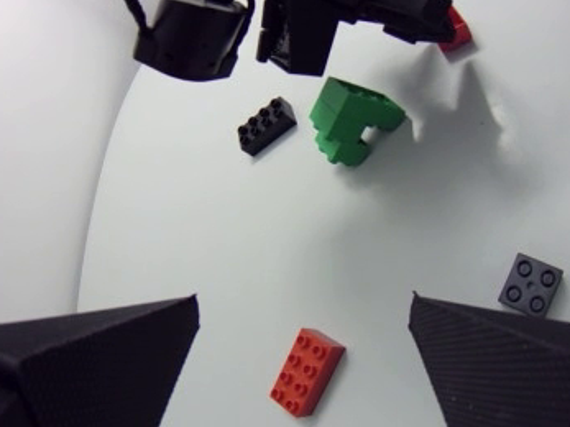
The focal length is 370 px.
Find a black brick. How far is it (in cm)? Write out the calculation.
Location: (266, 127)
Edges: (240, 146), (291, 107)
Span in pixels = √((291 − 240)² + (146 − 107)²) = 64 px
Real span ≈ 6.7 cm
Depth = focal length × real span ÷ span in pixels = 370 × 6.7 ÷ 64 = 38.7 cm
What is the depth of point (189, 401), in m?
0.339
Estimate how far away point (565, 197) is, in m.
0.197
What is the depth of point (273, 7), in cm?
22.5
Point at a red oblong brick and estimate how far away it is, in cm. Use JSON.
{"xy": [306, 371], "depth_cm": 25.1}
